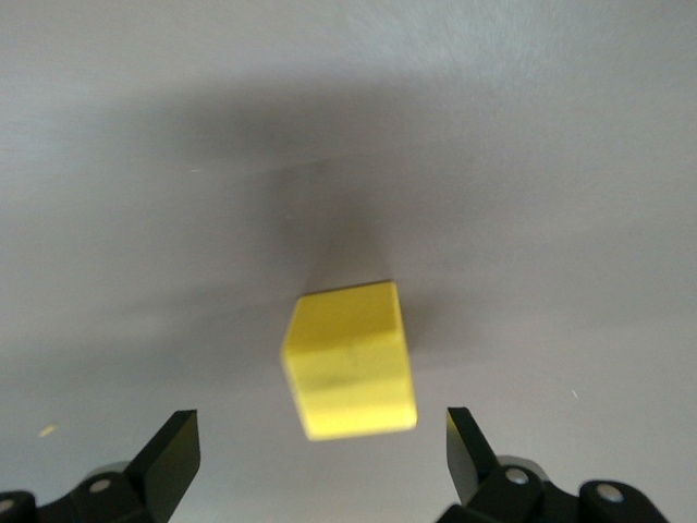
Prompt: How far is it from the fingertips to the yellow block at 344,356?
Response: approx 2.4cm

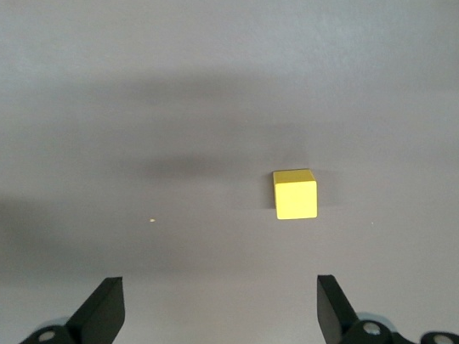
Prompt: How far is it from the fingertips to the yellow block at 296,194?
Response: approx 25.3cm

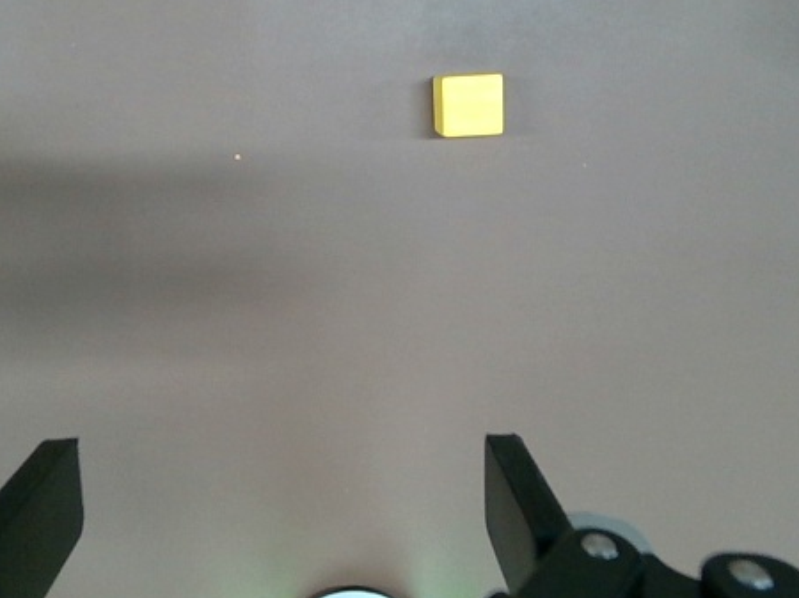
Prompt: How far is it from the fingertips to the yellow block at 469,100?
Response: approx 43.8cm

